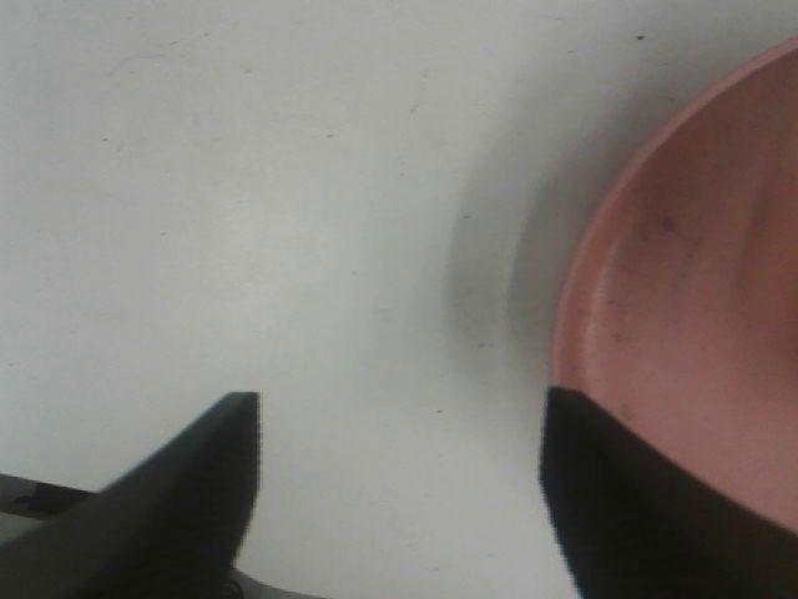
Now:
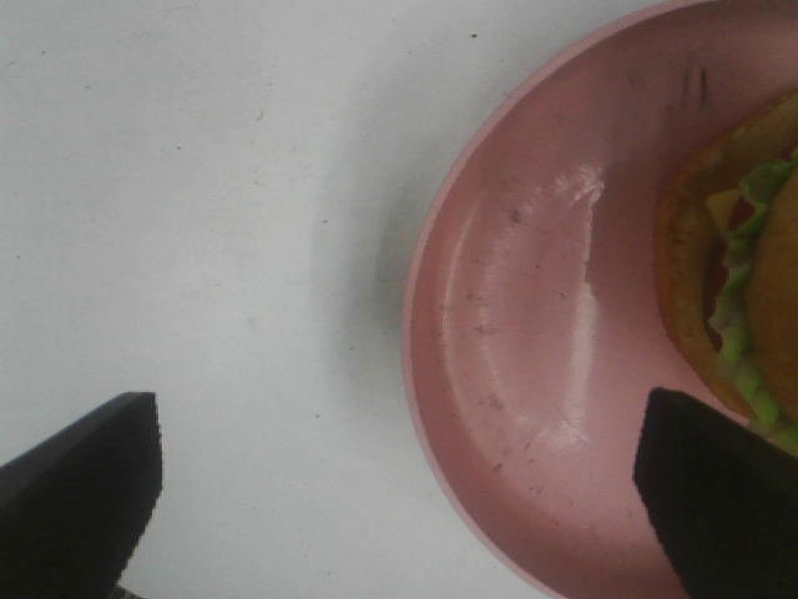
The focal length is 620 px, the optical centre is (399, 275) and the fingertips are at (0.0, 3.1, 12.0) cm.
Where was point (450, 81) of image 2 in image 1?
[611, 82]
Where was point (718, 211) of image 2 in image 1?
out of view
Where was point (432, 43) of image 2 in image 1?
[596, 42]
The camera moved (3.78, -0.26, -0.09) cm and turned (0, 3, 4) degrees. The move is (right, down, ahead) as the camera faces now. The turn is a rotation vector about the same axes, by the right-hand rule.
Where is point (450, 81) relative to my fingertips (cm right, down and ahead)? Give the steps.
Match in image 1: (611, 82)
Lens distortion: small
With the camera's turn undone = (611, 82) rotated by (0, -3, -4) degrees = (562, 72)
Parallax in x = 562 − 450 = 112 px
Pixels from centre = 562 − 399 = 163 px
Depth = (focal length × move right − pixels from centre × move ahead) / parallax = (620 × 3.78 − 163 × (-0.09)) / 112 = (2343.6 − (-14.67)) / 112 = 2358.27 / 112 = 21.1 cm
Right of the camera = (x − centre x) × depth / focal length = (450 − 399) × 21.1 / 620 = 1.7 cm
Down from the camera = (y − centre y) × depth / focal length = (81 − 275) × 21.1 / 620 = -6.6 cm
Offset = (right, down, depth) − fingertips = (1.7, -6.6, 21.1) − (0.0, 3.1, 12.0) = (1.7, -9.7, 9.1) cm
Is that point where the fingertips would close? no
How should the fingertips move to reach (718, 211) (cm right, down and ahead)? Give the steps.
Match in image 1: out of view, so can't triangulate
Estimated depth ≈ 17.3 cm
Right of the camera = (x − centre x) × depth / focal length = (718 − 399) × 17.3 / 620 = 8.9 cm
Down from the camera = (y − centre y) × depth / focal length = (211 − 275) × 17.3 / 620 = -1.8 cm
Offset = (right, down, depth) − fingertips = (8.9, -1.8, 17.3) − (0.0, 3.1, 12.0) = (8.9, -4.9, 5.3) cm
Is that point where the fingertips would close? no
